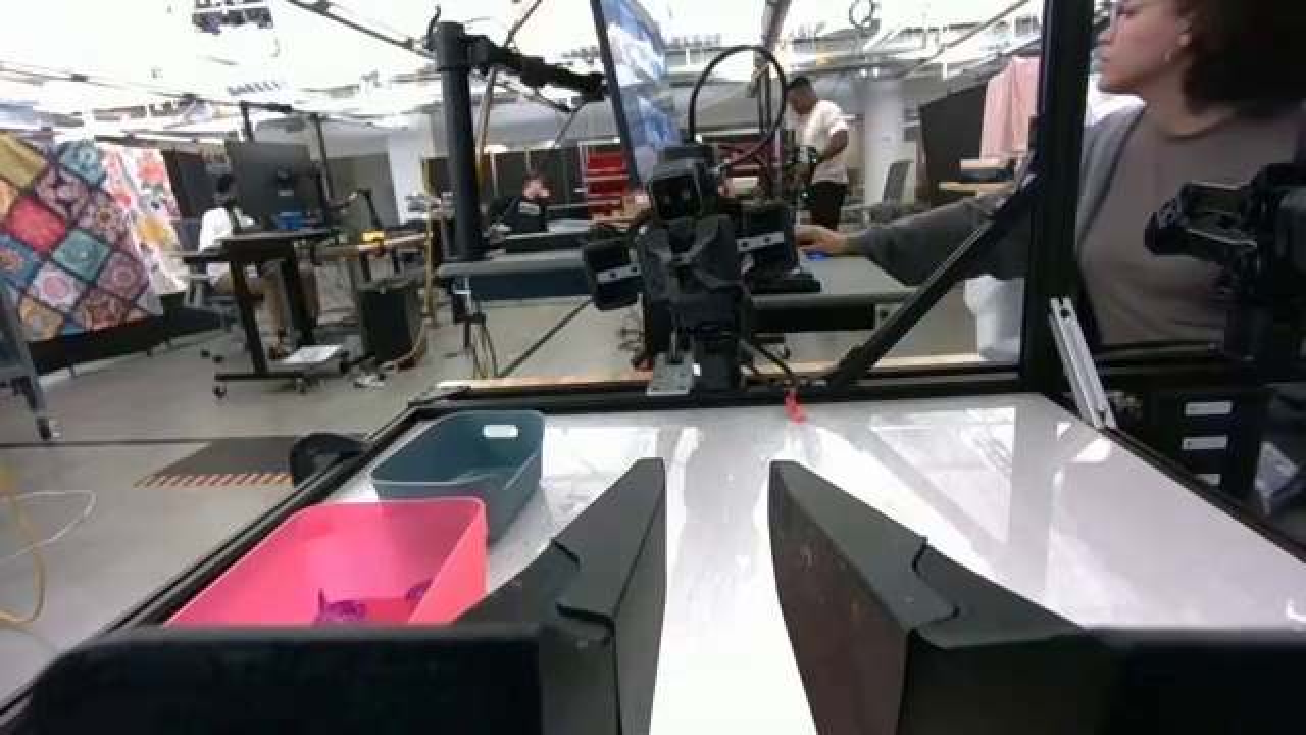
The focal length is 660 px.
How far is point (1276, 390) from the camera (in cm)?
70.4
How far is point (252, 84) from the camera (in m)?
4.965
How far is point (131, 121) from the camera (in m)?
5.086
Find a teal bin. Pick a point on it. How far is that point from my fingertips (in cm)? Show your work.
Where the fingertips would meet: at (720, 489), depth ≈ 11.0 cm
Teal bin: at (474, 458), depth ≈ 61.8 cm
Forward = object depth - fingertip depth = 61.8 - 11.0 = 50.8 cm
Right of the fingertips ≈ -18.2 cm
Down from the fingertips ≈ 6.0 cm
Distance = sqrt(forward^2 + right^2 + down^2) = sqrt(50.8^2 + (-18.2)^2 + 6.0^2) = 54.3 cm
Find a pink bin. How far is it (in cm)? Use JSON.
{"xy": [352, 550], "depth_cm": 43.2}
